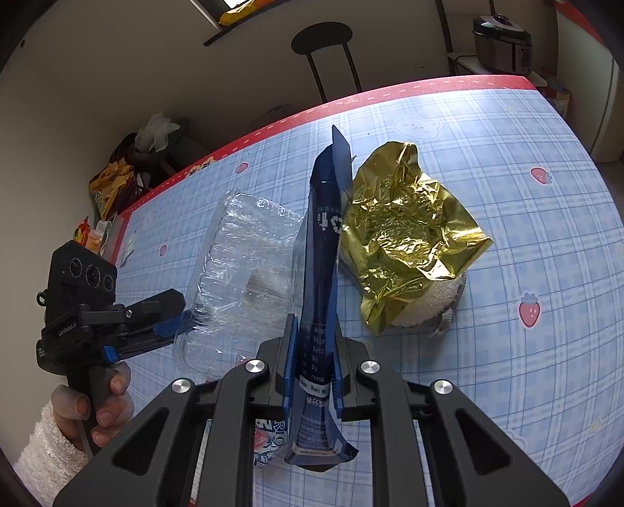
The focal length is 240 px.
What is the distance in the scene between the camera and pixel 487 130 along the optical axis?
8.64 inches

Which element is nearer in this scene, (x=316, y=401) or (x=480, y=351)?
(x=316, y=401)

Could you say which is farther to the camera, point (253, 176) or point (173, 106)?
point (173, 106)

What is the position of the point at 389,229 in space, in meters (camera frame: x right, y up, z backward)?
(0.066, 0.021, -0.200)

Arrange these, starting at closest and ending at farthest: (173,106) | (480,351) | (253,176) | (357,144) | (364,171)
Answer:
(480,351) < (364,171) < (357,144) < (253,176) < (173,106)

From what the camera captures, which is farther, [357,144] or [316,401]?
[357,144]

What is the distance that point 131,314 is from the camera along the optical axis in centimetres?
12.4

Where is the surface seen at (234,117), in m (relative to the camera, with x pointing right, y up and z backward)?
(-0.396, 0.707, -1.067)

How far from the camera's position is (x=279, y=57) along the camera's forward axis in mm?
813

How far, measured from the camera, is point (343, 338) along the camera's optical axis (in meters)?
0.096

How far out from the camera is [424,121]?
265 millimetres

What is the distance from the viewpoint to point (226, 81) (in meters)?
0.876

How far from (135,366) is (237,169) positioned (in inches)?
16.72

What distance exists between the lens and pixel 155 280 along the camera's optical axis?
389mm

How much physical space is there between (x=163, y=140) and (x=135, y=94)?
396 mm

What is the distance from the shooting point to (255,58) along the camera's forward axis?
79.8cm

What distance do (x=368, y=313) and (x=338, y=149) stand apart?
0.424ft

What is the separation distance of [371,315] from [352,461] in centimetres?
14.3

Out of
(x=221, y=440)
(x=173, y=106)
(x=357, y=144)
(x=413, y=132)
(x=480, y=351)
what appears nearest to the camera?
(x=221, y=440)

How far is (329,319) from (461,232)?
14.5cm

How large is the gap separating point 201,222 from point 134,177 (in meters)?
0.775

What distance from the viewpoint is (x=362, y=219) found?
0.692 ft

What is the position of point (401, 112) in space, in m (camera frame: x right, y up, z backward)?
(0.128, 0.204, -0.290)
